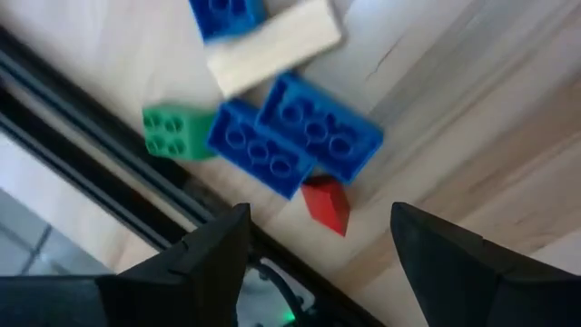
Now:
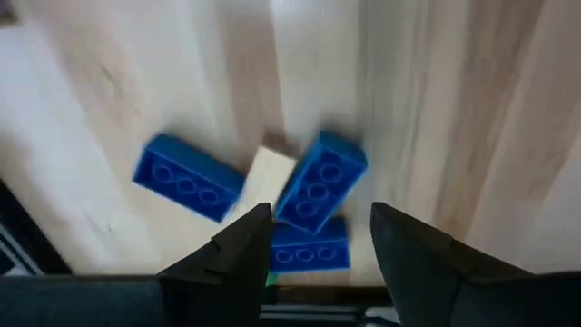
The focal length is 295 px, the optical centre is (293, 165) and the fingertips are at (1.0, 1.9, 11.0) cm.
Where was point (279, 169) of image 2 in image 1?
[314, 34]
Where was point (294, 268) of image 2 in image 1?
[237, 161]
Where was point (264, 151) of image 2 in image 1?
[315, 2]
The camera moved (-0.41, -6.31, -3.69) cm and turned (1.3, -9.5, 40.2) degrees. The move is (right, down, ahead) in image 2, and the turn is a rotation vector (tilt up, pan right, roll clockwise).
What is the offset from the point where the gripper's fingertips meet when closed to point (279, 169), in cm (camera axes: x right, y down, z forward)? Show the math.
In image 1: (314, 34)
Lens distortion: small
With the camera's turn undone = (314, 34) rotated by (-1.3, 9.5, -40.2) degrees = (272, 42)
Disparity in y = 42 - 169 = -127 px
Pixels from centre = 42 - 165 = -123 px
Depth = (focal length * move down - pixels from centre * move ahead) / disparity = (295 * (-6.31) - (-123) * (-3.69)) / (-127) = (-1861.45 - 453.87) / (-127) = -2315.32 / (-127) = 18.2 cm
Right of the camera = (x - centre x) * depth / focal length = (279 - 293) * 18.2 / 295 = -0.9 cm
Down from the camera = (y - centre y) * depth / focal length = (169 - 165) * 18.2 / 295 = 0.2 cm
From the fingertips = (right, down, depth) - fingertips = (-0.9, 0.2, 18.2) - (1.0, 1.9, 11.0) = (-1.9, -1.7, 7.2) cm
Would closing now pinch that exact spot? no
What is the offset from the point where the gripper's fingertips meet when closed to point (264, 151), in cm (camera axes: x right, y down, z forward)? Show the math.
In image 1: (315, 2)
Lens distortion: small
With the camera's turn undone = (315, 2) rotated by (-1.3, 9.5, -40.2) degrees = (253, 19)
Disparity in y = 19 - 151 = -132 px
Pixels from centre = 19 - 165 = -146 px
Depth = (focal length * move down - pixels from centre * move ahead) / disparity = (295 * (-6.31) - (-146) * (-3.69)) / (-132) = (-1861.45 - 538.74) / (-132) = -2400.19 / (-132) = 18.2 cm
Right of the camera = (x - centre x) * depth / focal length = (264 - 293) * 18.2 / 295 = -1.8 cm
Down from the camera = (y - centre y) * depth / focal length = (151 - 165) * 18.2 / 295 = -0.9 cm
From the fingertips = (right, down, depth) - fingertips = (-1.8, -0.9, 18.2) - (1.0, 1.9, 11.0) = (-2.8, -2.8, 7.2) cm
Would closing now pinch that exact spot? no
